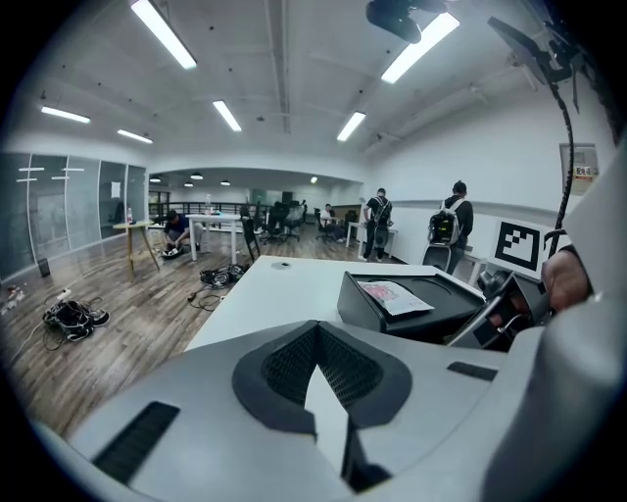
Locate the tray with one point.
(x=377, y=309)

